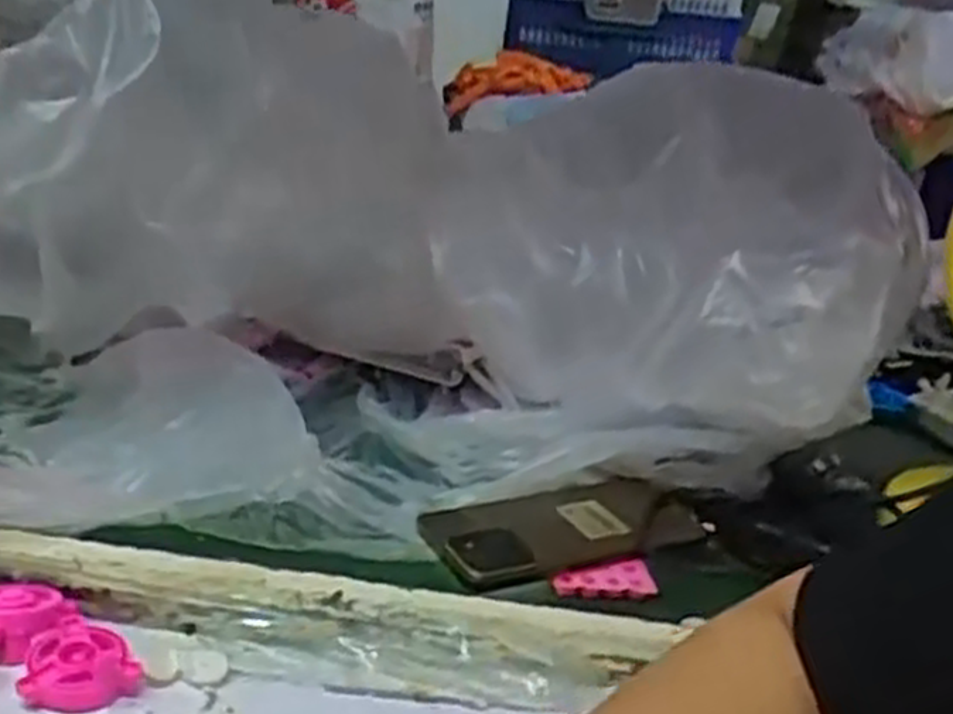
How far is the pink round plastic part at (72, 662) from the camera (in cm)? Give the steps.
Opposite edges: (17, 681), (144, 680)
Physical size across the view ~ 6.1 cm
Size in pixels = sqrt((144 - 17)**2 + (681 - 680)**2) = 127 px
Focal length ~ 1080 px
Depth = focal length * physical size / size in pixels = 1080 * 6.1 / 127 = 51.9 cm
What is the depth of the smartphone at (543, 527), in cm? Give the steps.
Opposite edges: (437, 556), (687, 508)
Physical size across the view ~ 15.6 cm
Size in pixels = sqrt((687 - 437)**2 + (556 - 508)**2) = 255 px
Depth = focal length * physical size / size in pixels = 1080 * 15.6 / 255 = 66.1 cm
